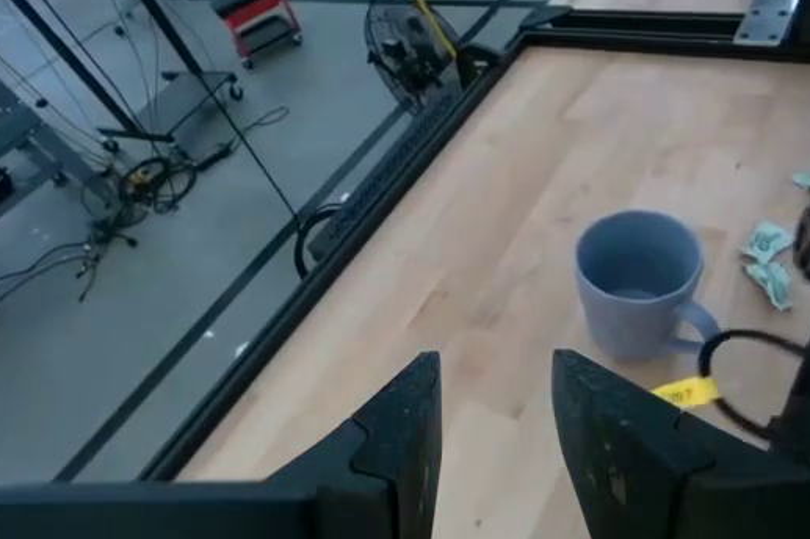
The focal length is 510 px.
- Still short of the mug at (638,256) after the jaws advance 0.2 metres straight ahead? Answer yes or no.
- Yes
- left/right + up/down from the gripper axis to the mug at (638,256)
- Go 14.4 centimetres right and 6.8 centimetres down.
